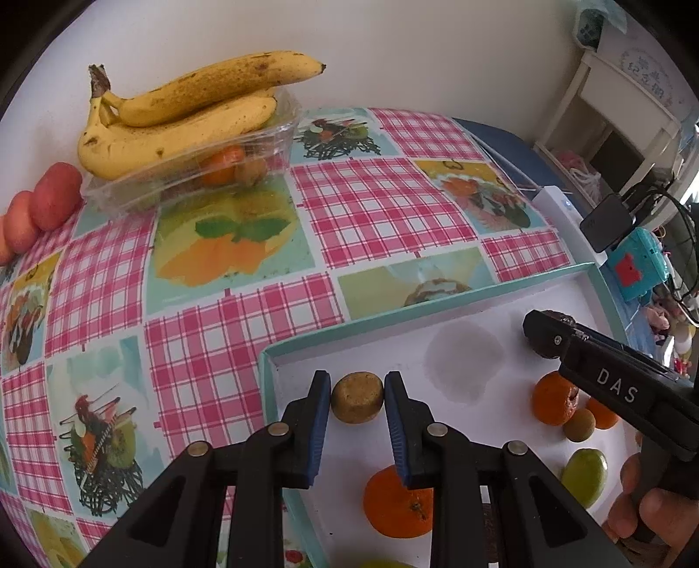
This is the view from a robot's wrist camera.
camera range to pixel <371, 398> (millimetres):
113
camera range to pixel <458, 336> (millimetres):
160
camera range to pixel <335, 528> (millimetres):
105
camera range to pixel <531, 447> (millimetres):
134
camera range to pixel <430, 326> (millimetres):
159
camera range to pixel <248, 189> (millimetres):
191
